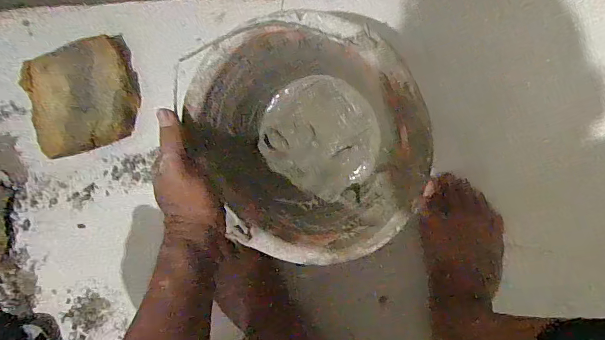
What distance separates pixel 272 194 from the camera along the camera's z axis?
1.591ft

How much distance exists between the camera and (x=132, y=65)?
22.68 inches

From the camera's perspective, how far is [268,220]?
44.0cm

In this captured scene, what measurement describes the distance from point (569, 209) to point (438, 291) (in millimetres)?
212

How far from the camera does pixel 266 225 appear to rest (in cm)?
43.2

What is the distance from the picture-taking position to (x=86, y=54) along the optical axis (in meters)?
0.534

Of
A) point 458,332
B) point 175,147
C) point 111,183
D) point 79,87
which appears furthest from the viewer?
point 111,183

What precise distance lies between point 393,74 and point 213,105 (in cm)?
20.0

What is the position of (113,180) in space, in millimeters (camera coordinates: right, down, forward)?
(-291, 17, 607)

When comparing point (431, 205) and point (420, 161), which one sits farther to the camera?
point (431, 205)

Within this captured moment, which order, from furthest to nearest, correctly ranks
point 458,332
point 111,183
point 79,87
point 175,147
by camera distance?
point 111,183 > point 79,87 > point 458,332 > point 175,147

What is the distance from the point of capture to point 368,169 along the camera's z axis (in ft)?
1.652

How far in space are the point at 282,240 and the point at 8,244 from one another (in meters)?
0.513

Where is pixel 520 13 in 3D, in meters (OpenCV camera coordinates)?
(0.282, -0.202, 0.507)

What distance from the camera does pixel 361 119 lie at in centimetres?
50.5

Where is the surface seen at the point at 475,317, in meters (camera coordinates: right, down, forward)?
(0.218, 0.186, 0.494)

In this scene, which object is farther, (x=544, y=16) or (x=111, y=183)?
(x=111, y=183)

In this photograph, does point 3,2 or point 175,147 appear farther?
point 3,2

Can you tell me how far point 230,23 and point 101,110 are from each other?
22.2cm

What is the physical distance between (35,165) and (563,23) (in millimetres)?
782

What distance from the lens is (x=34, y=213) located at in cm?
63.5

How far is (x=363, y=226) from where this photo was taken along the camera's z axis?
0.425 meters

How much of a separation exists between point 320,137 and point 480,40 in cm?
25.1
